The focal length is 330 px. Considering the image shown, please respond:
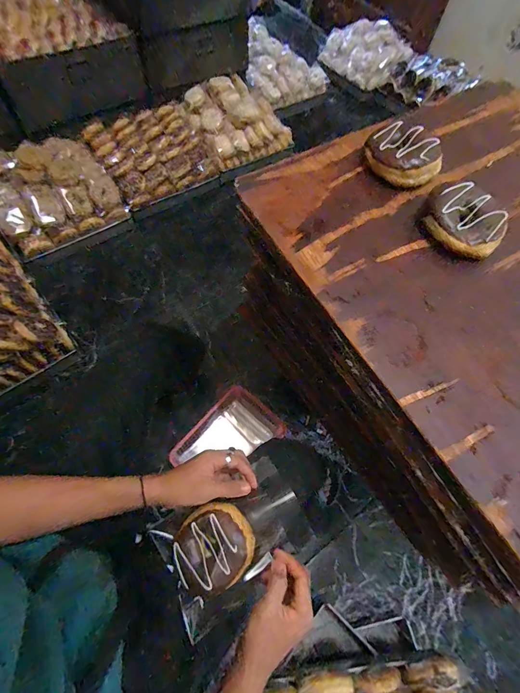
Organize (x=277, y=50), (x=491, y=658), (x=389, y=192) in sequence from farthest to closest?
(x=277, y=50)
(x=491, y=658)
(x=389, y=192)

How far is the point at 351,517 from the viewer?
34.81 inches

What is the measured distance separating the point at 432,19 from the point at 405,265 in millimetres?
2258

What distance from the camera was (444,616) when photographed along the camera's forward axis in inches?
31.05

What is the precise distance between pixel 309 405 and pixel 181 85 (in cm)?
151.0

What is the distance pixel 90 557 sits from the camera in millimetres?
399

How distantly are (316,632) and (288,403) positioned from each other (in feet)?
1.716

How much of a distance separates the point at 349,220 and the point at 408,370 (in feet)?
0.693

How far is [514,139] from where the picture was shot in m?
0.530

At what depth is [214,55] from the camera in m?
1.405

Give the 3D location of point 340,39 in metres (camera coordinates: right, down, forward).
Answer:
(0.455, -1.744, 1.847)

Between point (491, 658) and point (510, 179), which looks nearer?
point (510, 179)

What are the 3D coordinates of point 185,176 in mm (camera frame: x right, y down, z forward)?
(-292, -667, 1280)

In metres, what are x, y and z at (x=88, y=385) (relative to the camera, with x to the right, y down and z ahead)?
(-0.546, 0.124, 1.039)

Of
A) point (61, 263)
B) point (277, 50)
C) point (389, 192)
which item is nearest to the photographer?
point (389, 192)

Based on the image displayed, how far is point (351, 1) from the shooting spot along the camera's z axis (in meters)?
2.019

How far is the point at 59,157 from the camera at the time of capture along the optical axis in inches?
45.78

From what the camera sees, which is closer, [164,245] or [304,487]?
[304,487]

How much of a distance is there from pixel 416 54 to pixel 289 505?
7.883 feet

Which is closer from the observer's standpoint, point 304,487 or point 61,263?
point 304,487

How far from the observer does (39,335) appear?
0.880m

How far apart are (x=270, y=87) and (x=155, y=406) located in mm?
1600

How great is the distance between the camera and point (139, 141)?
131.5 cm
